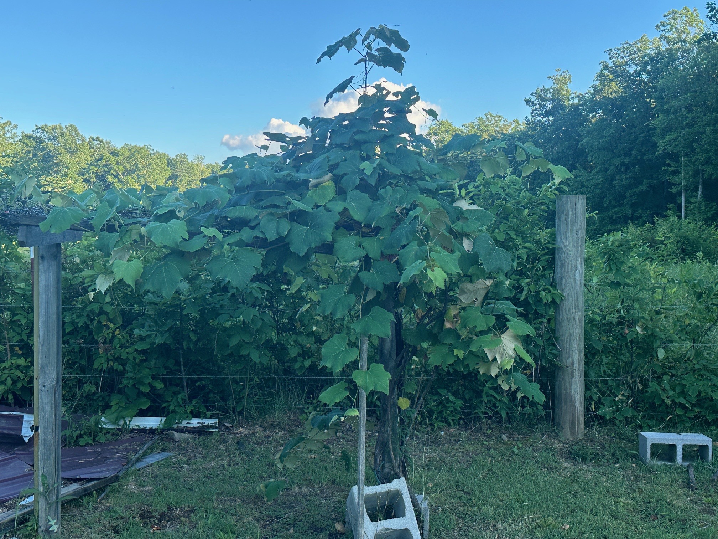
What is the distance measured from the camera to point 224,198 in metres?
2.28

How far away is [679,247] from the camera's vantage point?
665 inches

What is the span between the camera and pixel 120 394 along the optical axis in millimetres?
4594

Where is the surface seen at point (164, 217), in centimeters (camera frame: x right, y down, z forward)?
(-84, -23, 225)

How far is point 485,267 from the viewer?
211cm

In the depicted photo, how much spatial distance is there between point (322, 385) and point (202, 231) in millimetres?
2888

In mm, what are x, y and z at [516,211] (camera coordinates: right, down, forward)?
(1281, -469, 4242)

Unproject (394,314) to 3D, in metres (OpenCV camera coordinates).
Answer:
(0.18, 0.23, 2.65)

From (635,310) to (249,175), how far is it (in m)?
3.46

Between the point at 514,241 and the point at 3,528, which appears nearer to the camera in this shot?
the point at 3,528

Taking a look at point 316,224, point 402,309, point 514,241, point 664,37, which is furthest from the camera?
point 664,37

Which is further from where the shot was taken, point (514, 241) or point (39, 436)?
point (514, 241)

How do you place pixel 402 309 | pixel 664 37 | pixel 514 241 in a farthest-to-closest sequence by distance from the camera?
pixel 664 37 → pixel 514 241 → pixel 402 309

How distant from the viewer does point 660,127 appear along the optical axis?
25453mm

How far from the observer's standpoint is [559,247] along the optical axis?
4215 mm

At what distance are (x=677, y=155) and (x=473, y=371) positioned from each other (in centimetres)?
2764

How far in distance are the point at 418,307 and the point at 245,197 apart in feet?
3.12

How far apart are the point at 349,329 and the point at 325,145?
195 centimetres

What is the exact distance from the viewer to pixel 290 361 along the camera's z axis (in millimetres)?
4734

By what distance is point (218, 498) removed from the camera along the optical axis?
131 inches

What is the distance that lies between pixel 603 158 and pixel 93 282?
30278mm

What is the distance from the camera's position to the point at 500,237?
3844 millimetres

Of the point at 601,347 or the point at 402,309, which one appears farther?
the point at 601,347
